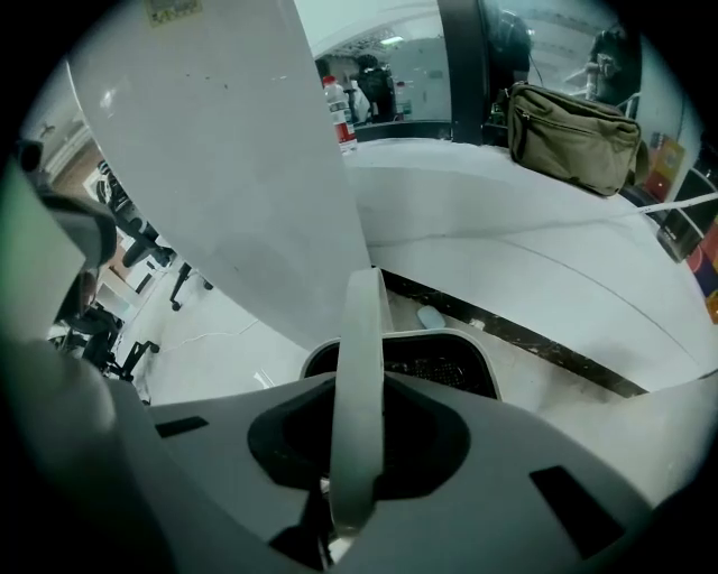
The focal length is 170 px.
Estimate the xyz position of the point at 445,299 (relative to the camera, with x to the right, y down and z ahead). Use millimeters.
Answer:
(224, 33, 426)

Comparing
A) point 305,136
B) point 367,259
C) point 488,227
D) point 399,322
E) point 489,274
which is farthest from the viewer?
point 399,322

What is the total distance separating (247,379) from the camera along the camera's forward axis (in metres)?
0.469

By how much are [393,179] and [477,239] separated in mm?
184

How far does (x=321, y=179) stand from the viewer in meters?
0.242

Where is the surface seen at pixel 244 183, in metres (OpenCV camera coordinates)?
(-0.144, -0.128, 0.164)

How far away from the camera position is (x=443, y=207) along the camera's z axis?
26.0 centimetres

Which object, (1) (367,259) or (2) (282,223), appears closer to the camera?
(2) (282,223)

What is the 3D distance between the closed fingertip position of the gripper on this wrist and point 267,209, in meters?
0.222

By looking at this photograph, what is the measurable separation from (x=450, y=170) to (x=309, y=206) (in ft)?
0.744

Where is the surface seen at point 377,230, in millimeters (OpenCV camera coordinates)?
(37, -137, 395)

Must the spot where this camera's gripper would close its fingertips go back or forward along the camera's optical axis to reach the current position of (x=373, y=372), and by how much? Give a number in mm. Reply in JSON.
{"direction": "back", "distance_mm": 21}

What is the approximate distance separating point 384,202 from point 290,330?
32.3 centimetres

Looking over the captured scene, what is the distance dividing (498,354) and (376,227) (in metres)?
0.464

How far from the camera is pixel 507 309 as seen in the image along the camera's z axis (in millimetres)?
312

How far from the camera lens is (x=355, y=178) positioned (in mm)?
317

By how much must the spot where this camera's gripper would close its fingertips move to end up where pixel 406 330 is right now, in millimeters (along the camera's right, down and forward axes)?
(137, 72, 372)

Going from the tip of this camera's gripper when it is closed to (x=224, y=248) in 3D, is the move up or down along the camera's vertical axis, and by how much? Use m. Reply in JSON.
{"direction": "up", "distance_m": 0.103}

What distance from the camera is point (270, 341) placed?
537 mm

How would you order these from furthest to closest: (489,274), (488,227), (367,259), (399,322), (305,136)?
(399,322)
(367,259)
(489,274)
(488,227)
(305,136)

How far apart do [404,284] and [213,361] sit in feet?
2.635

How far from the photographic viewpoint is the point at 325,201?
26.8 cm

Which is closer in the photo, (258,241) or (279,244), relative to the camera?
(258,241)

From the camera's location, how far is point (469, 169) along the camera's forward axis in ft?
0.680

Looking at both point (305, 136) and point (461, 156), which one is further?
point (461, 156)

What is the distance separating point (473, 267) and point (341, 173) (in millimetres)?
308

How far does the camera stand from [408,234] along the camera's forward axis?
0.350 metres
